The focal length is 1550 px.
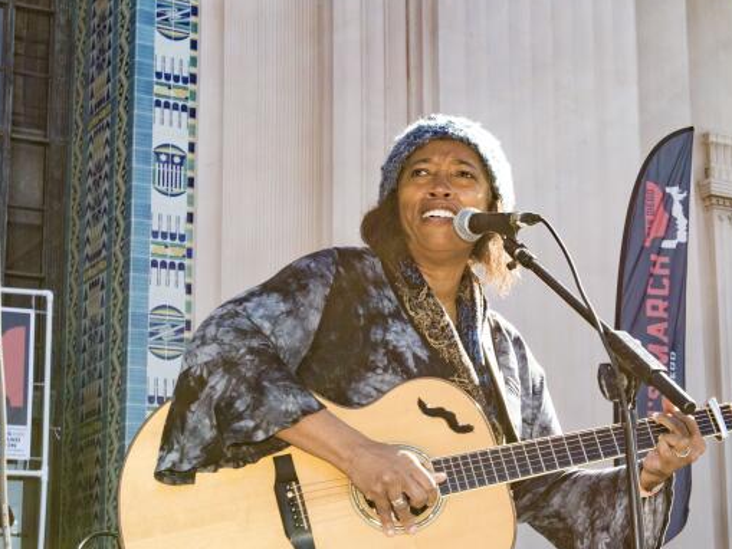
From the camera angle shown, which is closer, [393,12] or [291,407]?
[291,407]

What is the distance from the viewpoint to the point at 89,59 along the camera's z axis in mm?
12737

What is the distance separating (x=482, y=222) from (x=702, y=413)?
0.64m

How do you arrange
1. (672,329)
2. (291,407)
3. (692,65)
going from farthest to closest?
1. (692,65)
2. (672,329)
3. (291,407)

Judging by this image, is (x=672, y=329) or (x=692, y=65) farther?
(x=692, y=65)

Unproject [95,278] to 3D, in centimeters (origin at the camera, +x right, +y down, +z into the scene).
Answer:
(-204, 3, 1220)

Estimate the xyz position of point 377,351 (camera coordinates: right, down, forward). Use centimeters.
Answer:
(3, 16, 330)

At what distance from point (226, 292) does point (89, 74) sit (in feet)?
7.25

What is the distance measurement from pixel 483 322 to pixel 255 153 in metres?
8.89

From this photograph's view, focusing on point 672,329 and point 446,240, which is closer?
point 446,240

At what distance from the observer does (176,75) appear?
1215cm

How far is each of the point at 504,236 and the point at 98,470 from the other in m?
8.98

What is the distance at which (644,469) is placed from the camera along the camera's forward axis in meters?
3.37

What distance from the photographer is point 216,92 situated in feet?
40.2

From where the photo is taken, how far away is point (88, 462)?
39.2ft

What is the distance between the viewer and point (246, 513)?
3.12 m

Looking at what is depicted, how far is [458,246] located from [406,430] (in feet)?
1.39

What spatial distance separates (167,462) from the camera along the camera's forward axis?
313 centimetres

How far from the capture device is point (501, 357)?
3555 mm

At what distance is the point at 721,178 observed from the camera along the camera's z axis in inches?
580

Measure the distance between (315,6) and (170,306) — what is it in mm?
2809

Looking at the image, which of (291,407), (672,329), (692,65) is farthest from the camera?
(692,65)

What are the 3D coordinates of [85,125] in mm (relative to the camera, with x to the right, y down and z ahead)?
(-2198, -1173, 12731)
